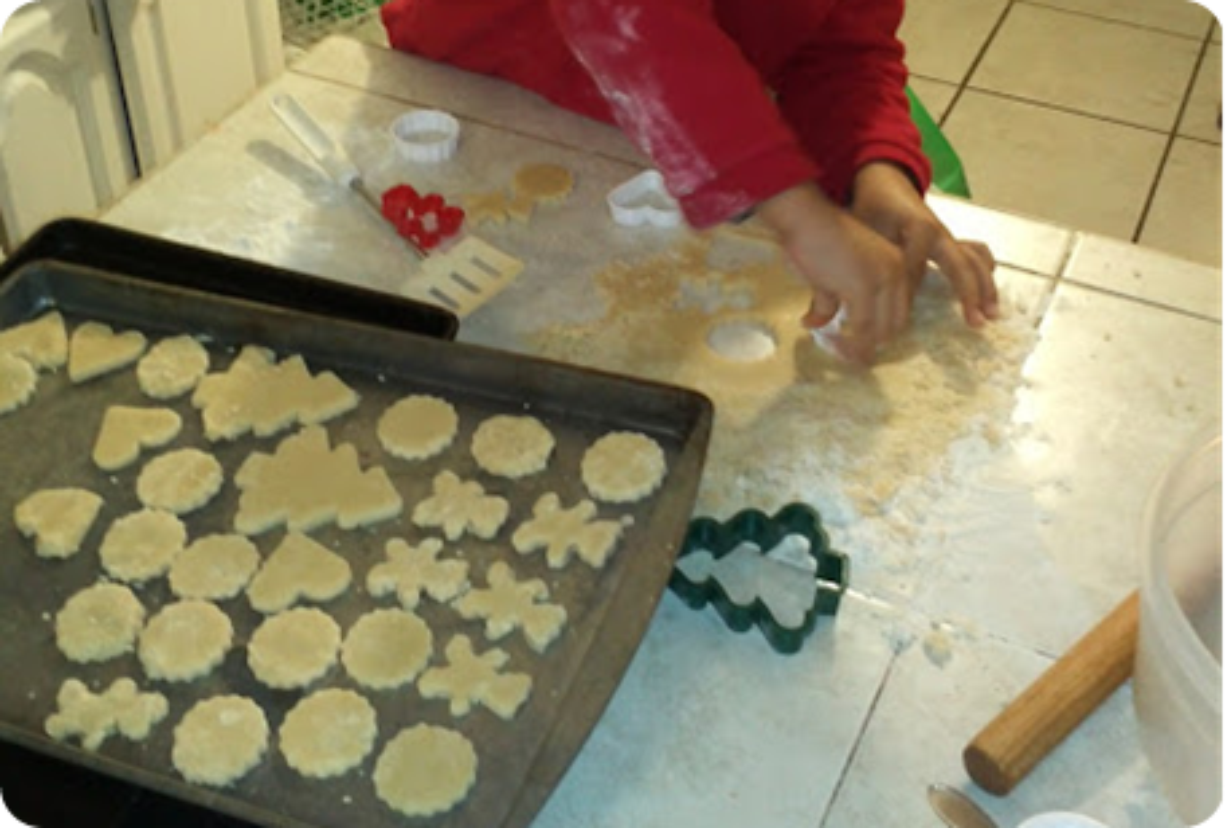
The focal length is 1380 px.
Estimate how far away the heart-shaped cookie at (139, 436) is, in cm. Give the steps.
Edges: (97, 432), (179, 431)
Physical size ~ 4.5 cm
Size in the image = sqrt((179 - 97)**2 + (432 - 431)**2) = 82 px
Depth = focal length * physical size / size in the image = 1380 * 4.5 / 82 = 75.7 cm
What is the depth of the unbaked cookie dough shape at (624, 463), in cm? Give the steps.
Edges: (580, 467), (667, 467)
Physical size ~ 4.6 cm
Size in the image = 667 - 580 = 87 px
Depth = focal length * physical size / size in the image = 1380 * 4.6 / 87 = 73.0 cm
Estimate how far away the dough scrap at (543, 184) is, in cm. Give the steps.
Edges: (513, 182), (574, 182)
Physical size ~ 4.4 cm
Size in the image = 574 - 513 = 61 px
Depth = focal length * physical size / size in the image = 1380 * 4.4 / 61 = 99.5 cm
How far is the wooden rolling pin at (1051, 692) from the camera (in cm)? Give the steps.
Edges: (969, 777), (1138, 615)
Physical size ~ 11.0 cm
Size in the image = sqrt((1138 - 969)**2 + (777 - 615)**2) = 234 px
Depth = focal length * physical size / size in the image = 1380 * 11.0 / 234 = 64.9 cm
